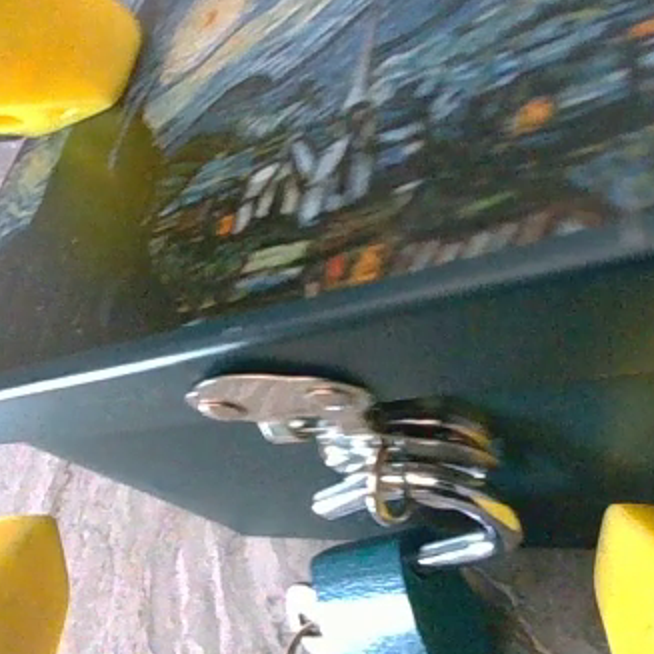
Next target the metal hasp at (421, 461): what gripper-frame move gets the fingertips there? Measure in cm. Right 1.0 centimeters; up 1.4 centimeters; back 0.1 centimeters
